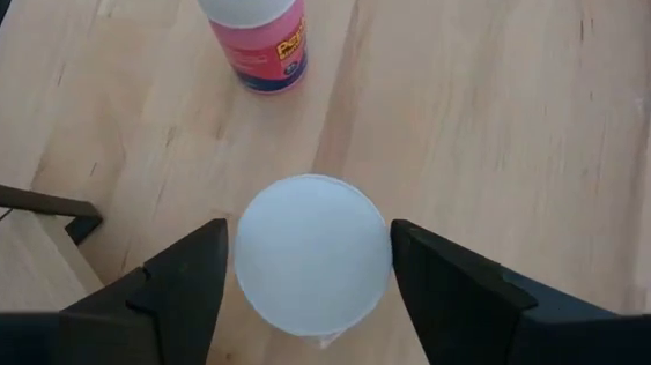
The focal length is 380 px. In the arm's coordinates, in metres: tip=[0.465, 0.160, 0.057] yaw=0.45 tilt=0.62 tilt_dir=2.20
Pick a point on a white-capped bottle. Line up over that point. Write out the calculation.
White-capped bottle: pixel (313, 252)
Where the gripper would land: (314, 233)
Error right in the picture ≈ 0.001 m
Error up in the picture ≈ -0.006 m
Picture right, in the arm's axes = (cos(yaw), sin(yaw)) = (cos(0.45), sin(0.45)) = (0.900, 0.435)
Picture up, in the arm's axes = (-sin(yaw), cos(yaw)) = (-0.435, 0.900)
Move = error right × picture right + error up × picture up = 0.001 × (0.900, 0.435) + (-0.006) × (-0.435, 0.900) = (0.004, -0.005) m
Goal = tip + move = (0.465, 0.160) + (0.004, -0.005) = (0.469, 0.155) m
Distance to move = √(0.004² + (-0.005)²) = 0.006 m
Already lined up (within 0.02 m)? 0.006 < 0.02, so yes
